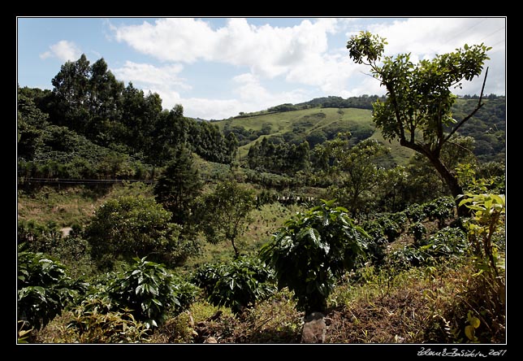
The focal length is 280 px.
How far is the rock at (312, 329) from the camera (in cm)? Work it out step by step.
Edges: (313, 312), (313, 343)
Actual size ≈ 29.0 cm
Size in pixels = 343 - 312 = 31 px
Depth = focal length * actual size / size in pixels = 280 * 29.0 / 31 = 261.9 cm
